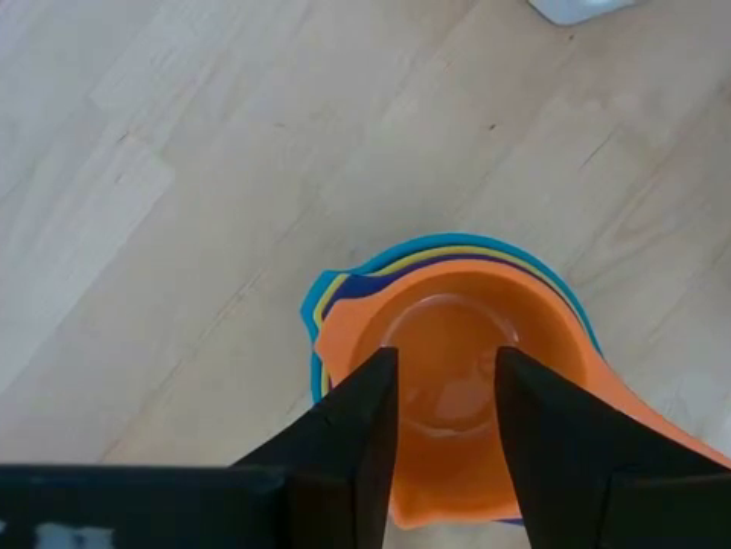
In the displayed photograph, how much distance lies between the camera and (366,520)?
2.65 inches

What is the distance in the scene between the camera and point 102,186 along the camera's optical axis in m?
0.20

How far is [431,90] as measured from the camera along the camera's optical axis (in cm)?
19.5

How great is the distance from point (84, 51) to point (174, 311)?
0.354 feet

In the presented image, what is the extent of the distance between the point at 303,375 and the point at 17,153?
5.65 inches

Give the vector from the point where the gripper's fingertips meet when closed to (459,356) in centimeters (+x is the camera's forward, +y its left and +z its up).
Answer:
(5.3, -1.4, -0.7)

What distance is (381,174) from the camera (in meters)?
0.20

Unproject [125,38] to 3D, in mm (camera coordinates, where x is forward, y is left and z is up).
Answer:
(200, 94, 92)

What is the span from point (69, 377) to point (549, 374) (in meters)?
0.20

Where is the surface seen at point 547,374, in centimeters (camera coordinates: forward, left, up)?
(8.7, -3.3, -1.8)

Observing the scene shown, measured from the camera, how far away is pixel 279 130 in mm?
199

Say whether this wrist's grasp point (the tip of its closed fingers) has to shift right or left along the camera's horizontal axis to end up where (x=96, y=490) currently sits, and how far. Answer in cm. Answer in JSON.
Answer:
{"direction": "left", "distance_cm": 3.7}

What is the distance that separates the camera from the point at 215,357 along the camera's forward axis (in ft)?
0.67

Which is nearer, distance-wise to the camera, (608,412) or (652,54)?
(608,412)

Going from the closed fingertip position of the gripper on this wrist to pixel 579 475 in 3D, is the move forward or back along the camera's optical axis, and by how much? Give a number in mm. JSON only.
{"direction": "back", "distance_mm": 45}

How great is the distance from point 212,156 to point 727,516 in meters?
0.20

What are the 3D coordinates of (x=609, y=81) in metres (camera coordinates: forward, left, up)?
(0.191, -0.098, 0.078)

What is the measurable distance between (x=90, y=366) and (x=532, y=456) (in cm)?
18.8

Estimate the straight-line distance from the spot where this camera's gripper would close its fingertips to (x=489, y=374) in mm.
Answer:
60

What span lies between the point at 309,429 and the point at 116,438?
0.570ft

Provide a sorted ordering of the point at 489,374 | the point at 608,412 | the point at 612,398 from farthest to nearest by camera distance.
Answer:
the point at 489,374 → the point at 612,398 → the point at 608,412

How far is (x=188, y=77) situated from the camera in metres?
0.20

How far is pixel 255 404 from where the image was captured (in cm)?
20.4

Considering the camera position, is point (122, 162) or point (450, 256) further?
point (122, 162)

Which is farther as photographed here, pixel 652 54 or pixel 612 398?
pixel 652 54

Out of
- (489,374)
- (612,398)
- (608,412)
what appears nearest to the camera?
(608,412)

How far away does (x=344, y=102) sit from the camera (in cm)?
19.7
